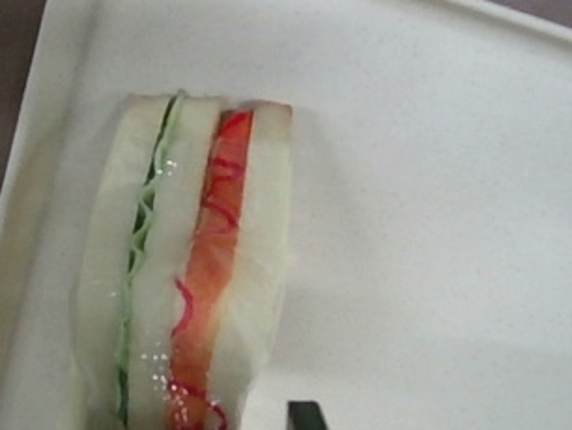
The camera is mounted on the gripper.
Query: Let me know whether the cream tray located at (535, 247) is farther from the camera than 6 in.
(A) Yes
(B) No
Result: (A)
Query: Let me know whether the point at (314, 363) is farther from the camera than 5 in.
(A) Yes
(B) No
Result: (A)
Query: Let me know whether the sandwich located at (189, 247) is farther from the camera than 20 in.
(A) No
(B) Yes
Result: (A)
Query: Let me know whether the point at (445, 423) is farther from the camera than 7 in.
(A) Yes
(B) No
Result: (A)
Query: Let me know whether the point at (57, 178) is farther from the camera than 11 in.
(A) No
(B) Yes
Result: (A)
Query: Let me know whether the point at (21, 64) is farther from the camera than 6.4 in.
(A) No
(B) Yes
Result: (B)
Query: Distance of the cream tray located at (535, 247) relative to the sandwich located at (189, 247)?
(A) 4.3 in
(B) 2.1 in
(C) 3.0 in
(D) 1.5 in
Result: (A)
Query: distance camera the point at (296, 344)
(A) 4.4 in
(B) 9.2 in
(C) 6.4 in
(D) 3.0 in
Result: (B)
